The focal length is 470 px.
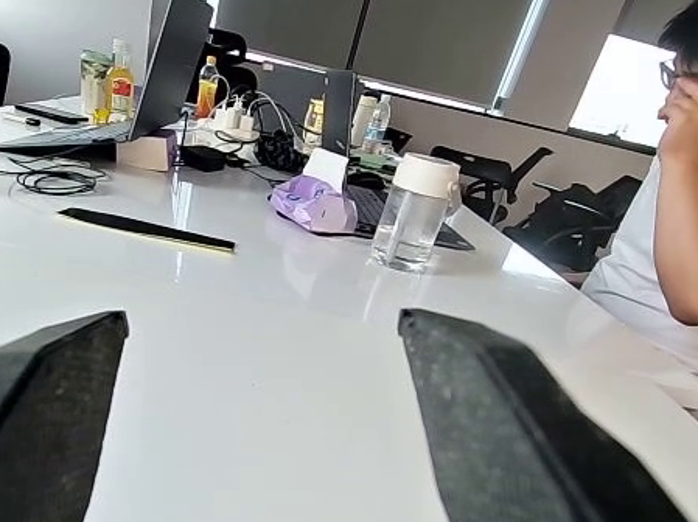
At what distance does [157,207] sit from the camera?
0.66 metres

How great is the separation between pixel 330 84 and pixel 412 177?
0.40 metres

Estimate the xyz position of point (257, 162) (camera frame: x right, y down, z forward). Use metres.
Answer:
(-0.215, -0.230, 1.098)

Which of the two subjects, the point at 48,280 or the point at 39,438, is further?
the point at 48,280

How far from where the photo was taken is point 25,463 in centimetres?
5.7

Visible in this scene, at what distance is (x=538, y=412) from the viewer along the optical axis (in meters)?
0.06

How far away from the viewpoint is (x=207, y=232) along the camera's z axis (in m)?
0.62

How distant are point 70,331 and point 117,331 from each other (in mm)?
17

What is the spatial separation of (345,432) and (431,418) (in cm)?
25.4

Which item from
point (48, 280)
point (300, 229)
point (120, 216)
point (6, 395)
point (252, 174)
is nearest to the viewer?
point (6, 395)

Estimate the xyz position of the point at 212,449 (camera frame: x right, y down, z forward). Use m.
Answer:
(-0.083, 0.115, 0.271)

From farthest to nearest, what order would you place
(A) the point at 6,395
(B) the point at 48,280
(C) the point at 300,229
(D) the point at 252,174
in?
(D) the point at 252,174
(C) the point at 300,229
(B) the point at 48,280
(A) the point at 6,395

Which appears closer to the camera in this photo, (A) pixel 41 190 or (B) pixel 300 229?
(A) pixel 41 190

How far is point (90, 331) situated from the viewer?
0.08m

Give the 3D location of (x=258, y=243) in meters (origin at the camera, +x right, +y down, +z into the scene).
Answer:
(-0.123, -0.025, 0.635)

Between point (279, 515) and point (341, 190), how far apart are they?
0.54 metres

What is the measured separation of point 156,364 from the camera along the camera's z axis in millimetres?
332

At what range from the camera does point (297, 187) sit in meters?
0.76

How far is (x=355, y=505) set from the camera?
0.877 ft

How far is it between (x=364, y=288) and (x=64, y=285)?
1.095 feet

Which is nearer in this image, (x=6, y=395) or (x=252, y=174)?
(x=6, y=395)

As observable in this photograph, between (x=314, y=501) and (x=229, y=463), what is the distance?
5.4 centimetres

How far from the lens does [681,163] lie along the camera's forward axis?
77.7cm
